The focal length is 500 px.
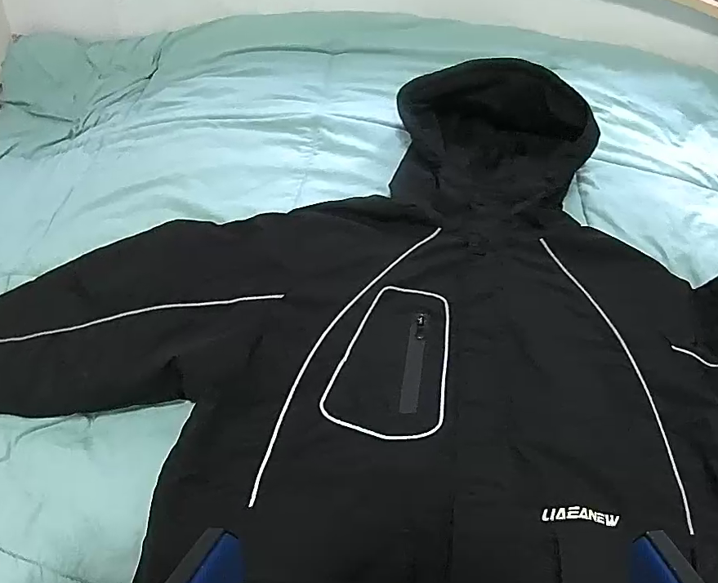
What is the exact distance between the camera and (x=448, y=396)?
43.5 centimetres

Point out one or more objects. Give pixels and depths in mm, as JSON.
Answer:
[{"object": "teal quilt", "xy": [34, 464], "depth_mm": 410}]

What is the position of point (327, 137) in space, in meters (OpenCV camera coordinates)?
(-0.050, -0.223, 0.704)

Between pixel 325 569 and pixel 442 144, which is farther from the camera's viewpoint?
pixel 442 144

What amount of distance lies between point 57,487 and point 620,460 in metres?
0.53

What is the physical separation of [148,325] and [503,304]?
363mm

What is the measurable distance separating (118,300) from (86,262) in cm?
9.9

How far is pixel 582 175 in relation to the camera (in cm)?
66.8

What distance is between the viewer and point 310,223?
0.57 metres

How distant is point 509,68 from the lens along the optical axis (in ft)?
1.97

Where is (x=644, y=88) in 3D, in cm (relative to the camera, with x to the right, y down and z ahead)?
(49.6, -40.5, 77.3)

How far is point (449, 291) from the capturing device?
1.686ft

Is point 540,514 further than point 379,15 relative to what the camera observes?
No

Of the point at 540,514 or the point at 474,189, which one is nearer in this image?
the point at 540,514

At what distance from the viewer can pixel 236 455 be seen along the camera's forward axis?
37.4 centimetres

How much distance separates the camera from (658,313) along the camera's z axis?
1.595 ft

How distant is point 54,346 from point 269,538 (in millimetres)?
332

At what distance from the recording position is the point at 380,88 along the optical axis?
2.573ft
